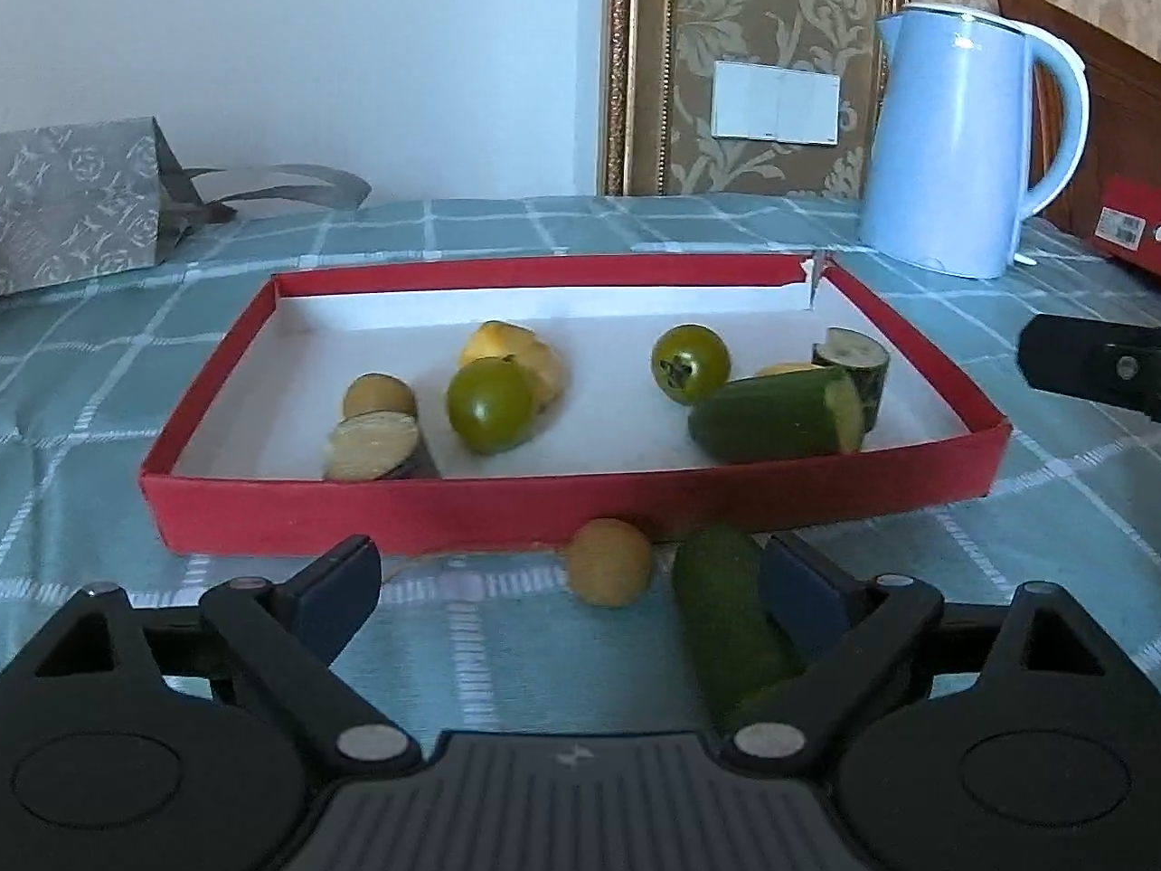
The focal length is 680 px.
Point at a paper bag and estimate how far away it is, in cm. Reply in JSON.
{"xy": [38, 214], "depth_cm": 39.3}
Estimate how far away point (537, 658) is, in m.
0.178
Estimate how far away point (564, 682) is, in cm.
17.1
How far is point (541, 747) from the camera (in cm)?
6.1
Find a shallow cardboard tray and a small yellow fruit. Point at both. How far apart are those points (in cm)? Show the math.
Shallow cardboard tray: pixel (571, 504), depth ≈ 20.3 cm
Small yellow fruit: pixel (609, 563), depth ≈ 18.9 cm
Difference across the image ≈ 1.8 cm
Depth difference = 20.3 - 18.9 = 1.4 cm
Distance = sqrt(difference across the image^2 + depth difference^2) = sqrt(1.8^2 + 1.4^2) = 2.3 cm
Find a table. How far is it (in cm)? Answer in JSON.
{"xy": [38, 431], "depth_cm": 25.4}
